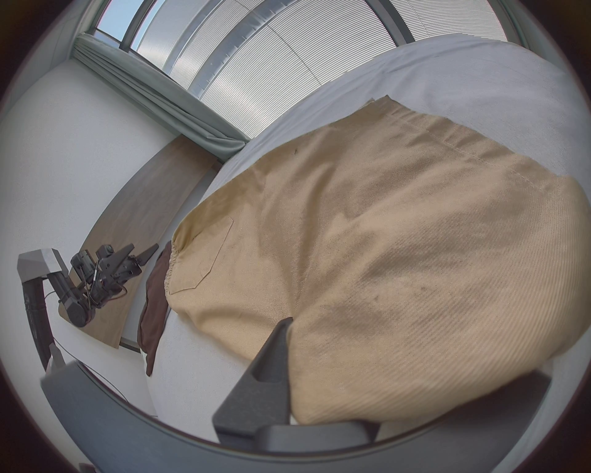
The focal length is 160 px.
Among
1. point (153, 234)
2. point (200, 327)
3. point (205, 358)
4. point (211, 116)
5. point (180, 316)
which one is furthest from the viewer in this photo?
point (211, 116)

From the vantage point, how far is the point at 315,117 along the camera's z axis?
31.3 centimetres

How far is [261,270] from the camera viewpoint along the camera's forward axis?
0.158 m

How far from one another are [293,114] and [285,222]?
2.143ft

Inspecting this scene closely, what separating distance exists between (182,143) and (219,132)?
32.9 cm

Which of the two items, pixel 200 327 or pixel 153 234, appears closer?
pixel 200 327

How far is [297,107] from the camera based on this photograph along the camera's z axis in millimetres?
635

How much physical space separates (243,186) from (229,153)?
1.142 meters

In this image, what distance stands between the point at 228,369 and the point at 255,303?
0.068 metres

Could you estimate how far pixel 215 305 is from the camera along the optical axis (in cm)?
16.1

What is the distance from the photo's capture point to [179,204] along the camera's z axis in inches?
35.67

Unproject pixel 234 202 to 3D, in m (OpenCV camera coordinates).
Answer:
(-0.098, -0.056, 0.246)

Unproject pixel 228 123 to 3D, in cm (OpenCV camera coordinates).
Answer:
(-49.3, -84.0, 97.5)

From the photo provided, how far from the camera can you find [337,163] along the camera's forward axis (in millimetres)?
154

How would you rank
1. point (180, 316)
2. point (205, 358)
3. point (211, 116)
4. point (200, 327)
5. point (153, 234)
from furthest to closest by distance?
point (211, 116) > point (153, 234) > point (180, 316) > point (200, 327) > point (205, 358)

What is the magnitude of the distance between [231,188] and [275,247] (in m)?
0.136

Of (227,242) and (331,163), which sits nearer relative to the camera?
(331,163)

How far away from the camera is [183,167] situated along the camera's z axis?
0.974 m

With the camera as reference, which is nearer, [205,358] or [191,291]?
[205,358]

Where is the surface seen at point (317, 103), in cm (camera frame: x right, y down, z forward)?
(7.2, -42.4, 41.3)

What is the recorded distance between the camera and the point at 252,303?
14.0cm

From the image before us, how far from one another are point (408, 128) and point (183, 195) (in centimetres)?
121.3

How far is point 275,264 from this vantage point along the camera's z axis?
15.0cm
